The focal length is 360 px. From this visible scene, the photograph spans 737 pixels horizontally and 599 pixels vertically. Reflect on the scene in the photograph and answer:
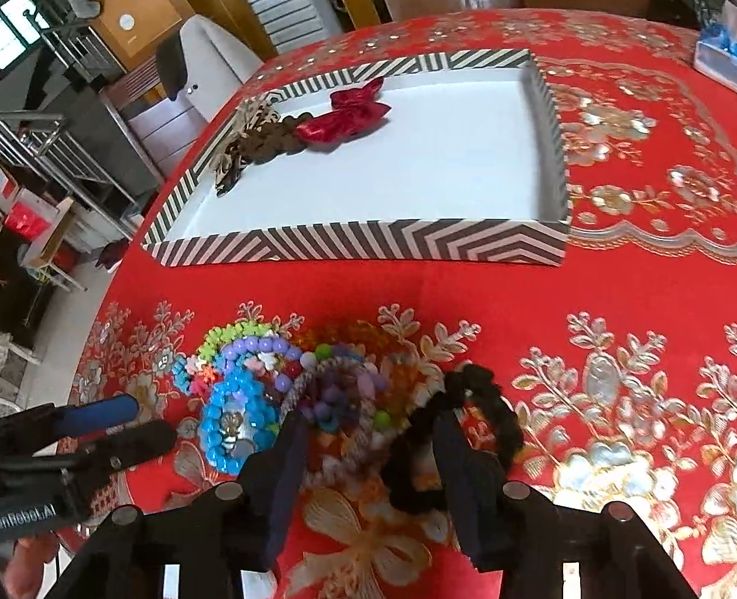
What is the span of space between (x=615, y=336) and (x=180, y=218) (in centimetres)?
36.1

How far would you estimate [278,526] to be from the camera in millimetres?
73

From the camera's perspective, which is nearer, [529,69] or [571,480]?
[571,480]

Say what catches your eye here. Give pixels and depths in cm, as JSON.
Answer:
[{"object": "black scrunchie", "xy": [483, 389], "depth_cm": 15.6}]

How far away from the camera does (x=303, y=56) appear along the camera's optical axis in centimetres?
51.7

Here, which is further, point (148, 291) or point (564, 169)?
point (148, 291)

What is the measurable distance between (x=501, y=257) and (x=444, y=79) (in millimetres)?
226

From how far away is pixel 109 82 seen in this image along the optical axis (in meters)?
2.274

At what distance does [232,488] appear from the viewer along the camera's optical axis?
2.97 inches

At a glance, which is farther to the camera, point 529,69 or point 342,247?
point 529,69

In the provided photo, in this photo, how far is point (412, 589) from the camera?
12.2 centimetres

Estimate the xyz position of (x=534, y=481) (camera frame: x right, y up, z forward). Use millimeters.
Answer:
(73, -78, 132)

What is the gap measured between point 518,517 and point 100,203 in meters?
2.461

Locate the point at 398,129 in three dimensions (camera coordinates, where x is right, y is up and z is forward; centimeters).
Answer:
(2.6, 14.6, 28.5)

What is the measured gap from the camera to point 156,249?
272mm

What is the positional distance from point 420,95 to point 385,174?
0.122 m

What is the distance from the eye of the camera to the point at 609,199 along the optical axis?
0.623ft

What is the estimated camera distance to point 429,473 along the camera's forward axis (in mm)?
149
